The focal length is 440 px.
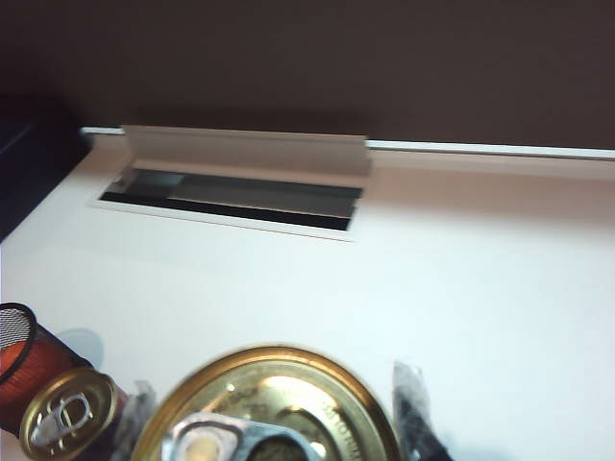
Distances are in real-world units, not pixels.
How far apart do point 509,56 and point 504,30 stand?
0.087 feet

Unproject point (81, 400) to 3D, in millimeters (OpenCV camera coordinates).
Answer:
(-132, 98, 250)

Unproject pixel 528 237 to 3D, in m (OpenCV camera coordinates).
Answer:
(0.211, 0.008, 0.431)

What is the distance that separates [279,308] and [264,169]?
22.3 centimetres

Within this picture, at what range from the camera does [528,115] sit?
450 mm

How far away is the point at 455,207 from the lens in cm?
47.7

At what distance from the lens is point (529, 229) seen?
17.25 inches

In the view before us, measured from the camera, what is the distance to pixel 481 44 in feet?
1.346

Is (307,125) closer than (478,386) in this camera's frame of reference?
No

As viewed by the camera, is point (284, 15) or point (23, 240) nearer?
point (284, 15)

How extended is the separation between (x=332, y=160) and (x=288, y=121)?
0.271ft

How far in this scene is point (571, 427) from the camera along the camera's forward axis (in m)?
0.317

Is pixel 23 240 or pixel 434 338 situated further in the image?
pixel 23 240

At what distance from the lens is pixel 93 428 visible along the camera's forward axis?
9.32 inches

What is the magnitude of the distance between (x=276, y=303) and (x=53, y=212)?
39.4 centimetres

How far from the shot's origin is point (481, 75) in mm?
433

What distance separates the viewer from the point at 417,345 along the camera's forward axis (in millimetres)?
382

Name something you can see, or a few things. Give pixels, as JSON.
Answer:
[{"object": "mesh cup", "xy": [20, 359]}]
